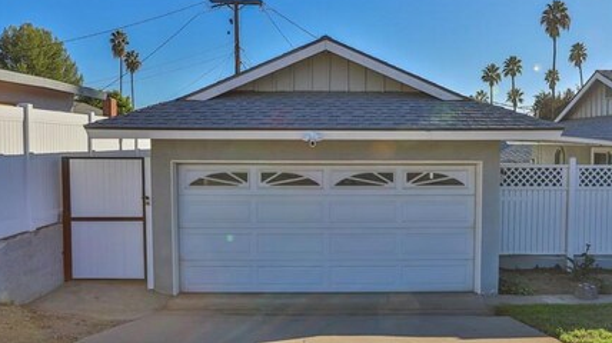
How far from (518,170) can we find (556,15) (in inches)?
1674

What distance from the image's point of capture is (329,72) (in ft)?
30.5

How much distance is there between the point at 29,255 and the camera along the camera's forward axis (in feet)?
25.7

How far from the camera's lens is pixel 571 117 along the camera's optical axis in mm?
16118

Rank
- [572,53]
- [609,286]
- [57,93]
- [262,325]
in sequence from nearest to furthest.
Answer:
[262,325] → [609,286] → [57,93] → [572,53]

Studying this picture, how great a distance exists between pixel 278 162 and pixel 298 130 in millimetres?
759

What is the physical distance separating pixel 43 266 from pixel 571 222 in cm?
929

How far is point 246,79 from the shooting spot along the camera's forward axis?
924 cm

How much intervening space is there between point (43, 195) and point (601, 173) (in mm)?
9945

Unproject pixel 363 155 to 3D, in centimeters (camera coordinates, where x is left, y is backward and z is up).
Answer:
(-94, -789, 26)

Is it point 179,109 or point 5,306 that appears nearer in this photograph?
point 5,306

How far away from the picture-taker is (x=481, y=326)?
21.3 ft

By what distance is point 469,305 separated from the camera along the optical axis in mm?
7383

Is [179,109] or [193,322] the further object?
[179,109]

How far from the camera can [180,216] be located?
8.20 m

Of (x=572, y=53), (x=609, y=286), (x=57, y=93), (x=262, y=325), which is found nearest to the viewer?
(x=262, y=325)

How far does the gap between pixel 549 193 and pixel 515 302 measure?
279 cm

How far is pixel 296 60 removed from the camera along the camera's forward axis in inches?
359

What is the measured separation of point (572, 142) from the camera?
32.4ft

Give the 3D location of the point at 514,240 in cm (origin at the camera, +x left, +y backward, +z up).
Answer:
(-407, -937, -136)

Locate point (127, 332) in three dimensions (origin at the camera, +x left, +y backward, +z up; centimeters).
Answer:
(221, -645, -201)

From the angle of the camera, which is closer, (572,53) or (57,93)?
(57,93)

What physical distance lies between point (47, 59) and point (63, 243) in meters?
30.5
